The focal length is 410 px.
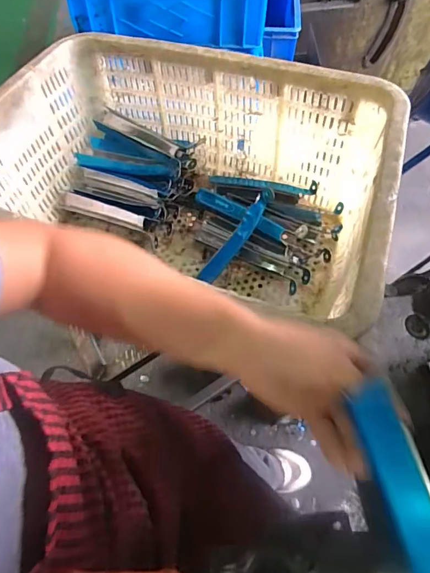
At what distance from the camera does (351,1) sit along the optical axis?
113.7 centimetres

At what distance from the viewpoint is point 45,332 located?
2.137ft

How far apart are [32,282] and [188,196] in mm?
462

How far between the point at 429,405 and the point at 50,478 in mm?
380

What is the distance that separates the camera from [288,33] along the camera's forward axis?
896 mm

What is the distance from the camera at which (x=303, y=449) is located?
1.16 meters

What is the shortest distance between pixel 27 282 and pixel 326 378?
0.764 ft

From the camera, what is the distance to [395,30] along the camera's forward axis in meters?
1.23

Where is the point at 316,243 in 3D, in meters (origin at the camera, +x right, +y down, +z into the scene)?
(0.174, -0.082, 0.708)

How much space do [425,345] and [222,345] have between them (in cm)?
29.8

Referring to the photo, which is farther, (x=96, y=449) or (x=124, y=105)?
(x=124, y=105)

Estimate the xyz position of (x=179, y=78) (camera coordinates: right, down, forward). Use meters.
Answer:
(-0.061, -0.355, 0.626)

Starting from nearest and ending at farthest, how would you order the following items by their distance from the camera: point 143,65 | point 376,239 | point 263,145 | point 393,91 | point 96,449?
1. point 376,239
2. point 96,449
3. point 393,91
4. point 143,65
5. point 263,145

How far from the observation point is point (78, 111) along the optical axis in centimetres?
69.4

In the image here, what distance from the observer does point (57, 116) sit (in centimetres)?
66.2

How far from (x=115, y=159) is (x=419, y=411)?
60.2cm

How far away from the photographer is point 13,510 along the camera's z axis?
9.82 inches

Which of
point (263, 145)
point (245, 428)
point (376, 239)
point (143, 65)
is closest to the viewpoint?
point (376, 239)

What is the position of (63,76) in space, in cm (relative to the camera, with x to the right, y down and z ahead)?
(-26.1, -36.1, 62.7)

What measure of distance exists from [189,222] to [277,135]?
0.23 m

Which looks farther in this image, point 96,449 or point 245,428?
point 245,428

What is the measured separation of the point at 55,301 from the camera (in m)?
0.33

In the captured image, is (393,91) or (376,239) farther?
(393,91)
